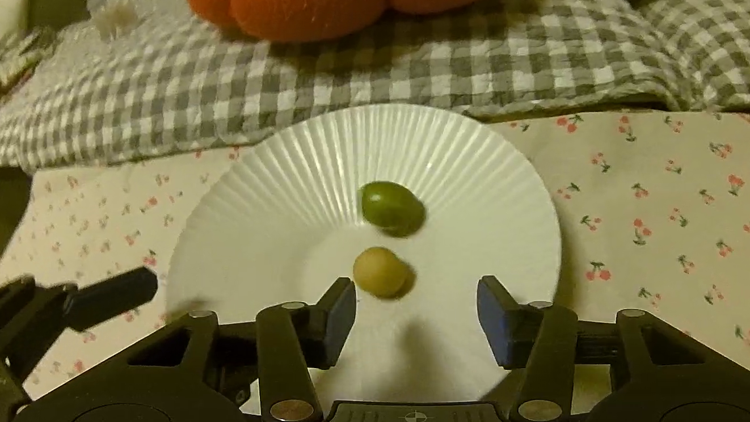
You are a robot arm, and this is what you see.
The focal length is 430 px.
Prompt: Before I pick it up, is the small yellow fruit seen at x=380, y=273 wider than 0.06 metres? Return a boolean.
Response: false

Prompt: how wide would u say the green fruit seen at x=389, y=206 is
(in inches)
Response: Roughly 1.1 inches.

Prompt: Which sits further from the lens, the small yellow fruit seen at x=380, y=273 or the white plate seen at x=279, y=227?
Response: the white plate

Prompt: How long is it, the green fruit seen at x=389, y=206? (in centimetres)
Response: Probably 4.0 centimetres.

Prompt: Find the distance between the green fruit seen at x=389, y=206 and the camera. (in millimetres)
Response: Approximately 235 millimetres.

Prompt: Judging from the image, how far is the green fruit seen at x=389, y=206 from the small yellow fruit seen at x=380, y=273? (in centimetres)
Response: Somewhere around 4.0 centimetres.

